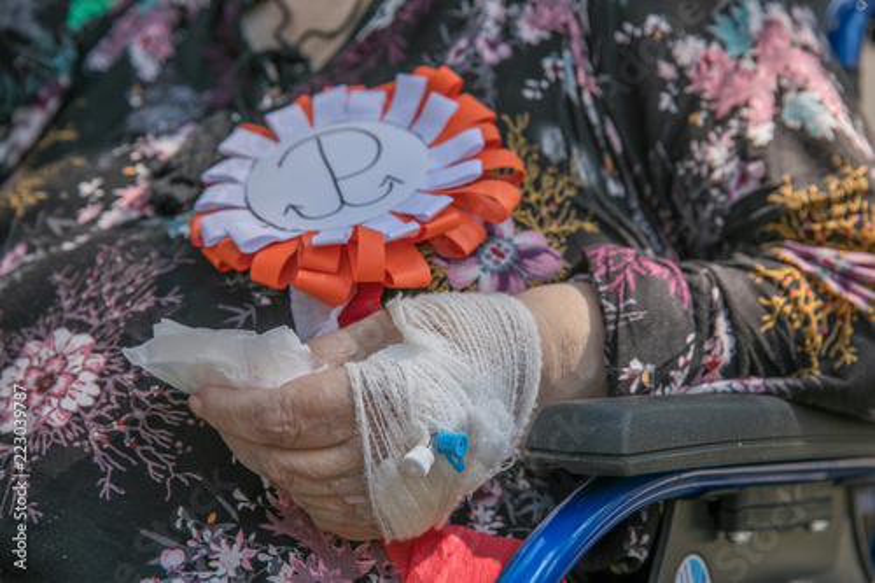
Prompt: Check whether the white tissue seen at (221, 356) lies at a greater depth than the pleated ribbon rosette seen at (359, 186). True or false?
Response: false

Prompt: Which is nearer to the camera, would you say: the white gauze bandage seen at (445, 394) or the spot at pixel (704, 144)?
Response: white gauze bandage seen at (445, 394)

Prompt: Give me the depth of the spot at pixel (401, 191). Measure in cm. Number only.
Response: 44.4

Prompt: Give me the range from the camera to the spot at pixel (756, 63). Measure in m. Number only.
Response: 0.479

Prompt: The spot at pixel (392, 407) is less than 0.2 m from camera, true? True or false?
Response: false

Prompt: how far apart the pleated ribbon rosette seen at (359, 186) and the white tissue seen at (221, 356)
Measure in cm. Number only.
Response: 9.1

